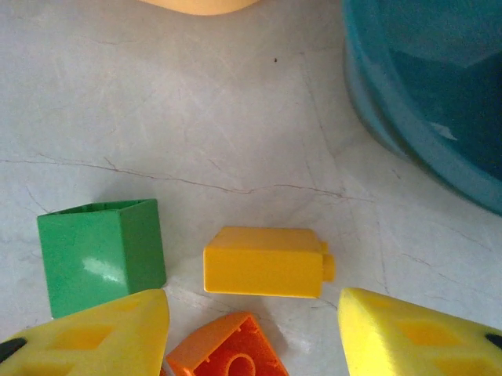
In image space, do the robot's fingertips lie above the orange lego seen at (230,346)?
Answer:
yep
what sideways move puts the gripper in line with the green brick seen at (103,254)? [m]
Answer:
0.051 m left
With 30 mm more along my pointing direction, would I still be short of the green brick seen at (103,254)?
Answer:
nope
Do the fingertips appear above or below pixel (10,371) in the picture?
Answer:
above
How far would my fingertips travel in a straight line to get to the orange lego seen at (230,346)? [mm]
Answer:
38 mm
